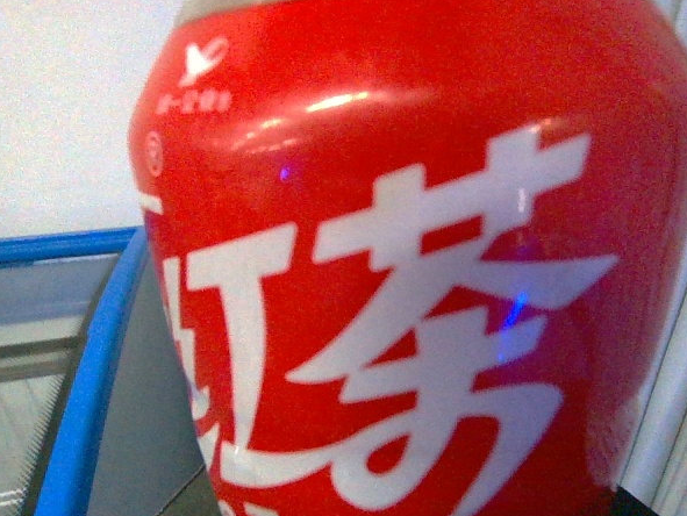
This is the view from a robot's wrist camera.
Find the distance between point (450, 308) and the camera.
7.8 centimetres
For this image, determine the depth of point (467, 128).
7.8 centimetres
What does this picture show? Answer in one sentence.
A close-up of a shiny red container with large white Chinese characters on it, in front of a pale wall and a blue-edged grey object.
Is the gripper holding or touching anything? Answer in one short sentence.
It can't be clearly seen, because the object right in front of the camera hides any contact.
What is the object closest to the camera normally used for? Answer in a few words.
Holding a drink.
